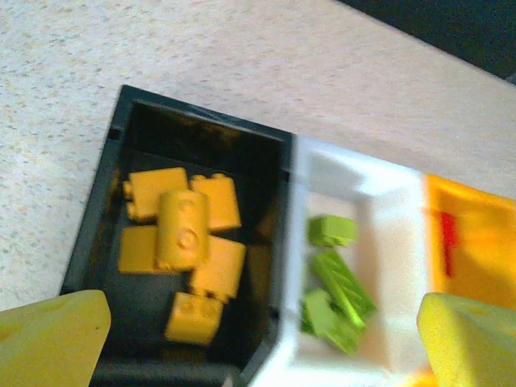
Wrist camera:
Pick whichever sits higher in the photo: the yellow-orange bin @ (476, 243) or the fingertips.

the yellow-orange bin @ (476, 243)

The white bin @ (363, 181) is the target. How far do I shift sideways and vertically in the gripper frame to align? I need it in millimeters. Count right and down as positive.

(+87, +42)

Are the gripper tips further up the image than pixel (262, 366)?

yes

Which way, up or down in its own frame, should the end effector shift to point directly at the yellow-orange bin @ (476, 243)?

down

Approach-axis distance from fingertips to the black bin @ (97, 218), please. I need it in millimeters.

73

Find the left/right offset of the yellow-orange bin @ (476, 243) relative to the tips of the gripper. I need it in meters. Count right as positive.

+0.22

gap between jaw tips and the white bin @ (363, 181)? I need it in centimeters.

20

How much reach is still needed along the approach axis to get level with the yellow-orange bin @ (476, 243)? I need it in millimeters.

200

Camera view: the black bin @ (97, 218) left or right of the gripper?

left

